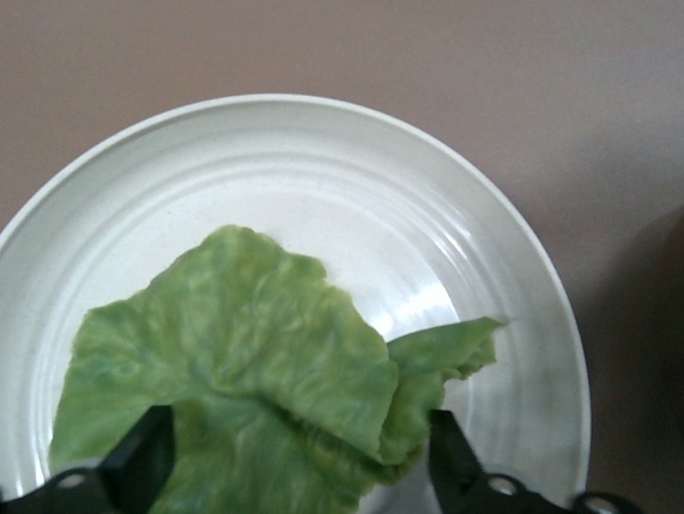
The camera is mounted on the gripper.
**Given the lettuce near (244,363) and the beige plate near (303,157), return the one closer to the camera.**
The lettuce

**How far is pixel (102,207) from where the picture was taken?**
Around 17.0 cm

**Judging from the image, how far is the lettuce near (244,363) from the beige plate near (303,157)?**
Around 8.4 cm

**Which lies at a shorter distance from the camera: pixel (598,194) or pixel (235,421)?**
Pixel (235,421)

**How far from the camera would you say pixel (477,174) is?**
Around 18.2 cm

**Is pixel (89,192) more than 7.2 cm from where the picture was taken? (yes/no)**
Yes

